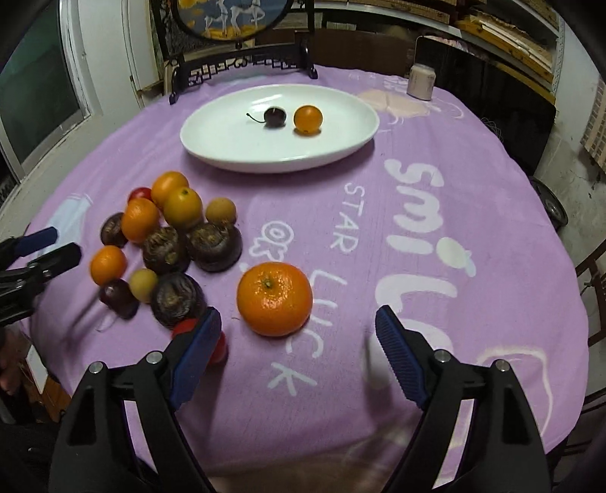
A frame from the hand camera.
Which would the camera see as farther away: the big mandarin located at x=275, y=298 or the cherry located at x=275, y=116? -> the cherry
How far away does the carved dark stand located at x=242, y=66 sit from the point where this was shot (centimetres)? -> 48.0 centimetres
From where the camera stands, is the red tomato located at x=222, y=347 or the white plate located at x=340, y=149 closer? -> the red tomato
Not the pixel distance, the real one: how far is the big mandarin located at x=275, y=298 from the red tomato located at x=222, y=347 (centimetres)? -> 4.2 centimetres
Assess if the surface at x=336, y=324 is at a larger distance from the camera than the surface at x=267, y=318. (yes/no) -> yes
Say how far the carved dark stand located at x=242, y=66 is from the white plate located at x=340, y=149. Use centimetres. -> 52.7 centimetres
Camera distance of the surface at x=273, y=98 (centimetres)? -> 33.4 centimetres
